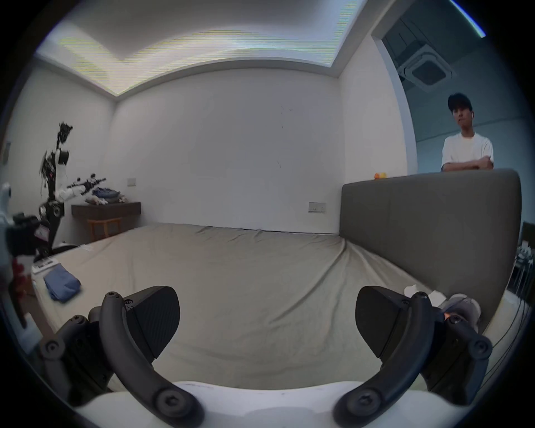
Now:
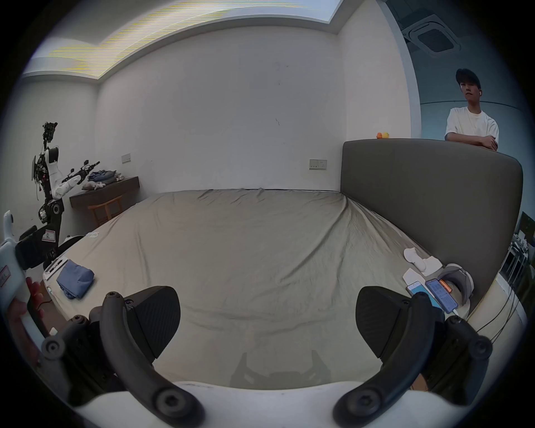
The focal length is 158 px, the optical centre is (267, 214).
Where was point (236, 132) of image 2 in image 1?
[239, 172]
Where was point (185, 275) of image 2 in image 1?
hidden
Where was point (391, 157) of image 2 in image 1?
[389, 196]
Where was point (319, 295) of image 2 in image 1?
[311, 339]
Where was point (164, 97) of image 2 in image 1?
[174, 129]
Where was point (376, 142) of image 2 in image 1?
[374, 183]
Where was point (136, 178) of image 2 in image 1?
[138, 203]
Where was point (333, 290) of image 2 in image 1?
[326, 333]
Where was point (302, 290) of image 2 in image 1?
[293, 333]
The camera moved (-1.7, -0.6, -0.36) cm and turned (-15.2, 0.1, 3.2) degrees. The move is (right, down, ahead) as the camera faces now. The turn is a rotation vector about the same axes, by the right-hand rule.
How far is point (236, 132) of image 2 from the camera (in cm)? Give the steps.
Match in image 1: (239, 172)
Lens distortion: too large to triangulate
Depth by eye ~ 129.6 cm
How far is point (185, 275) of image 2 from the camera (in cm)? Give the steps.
Match in image 1: hidden, so can't triangulate
Depth by eye ~ 43.5 cm
